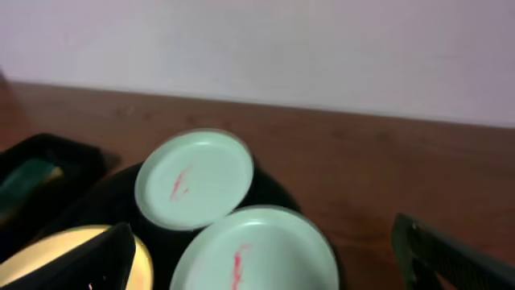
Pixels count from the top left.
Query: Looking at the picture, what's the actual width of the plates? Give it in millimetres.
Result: 184 millimeters.
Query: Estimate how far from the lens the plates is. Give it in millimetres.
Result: 421 millimeters.
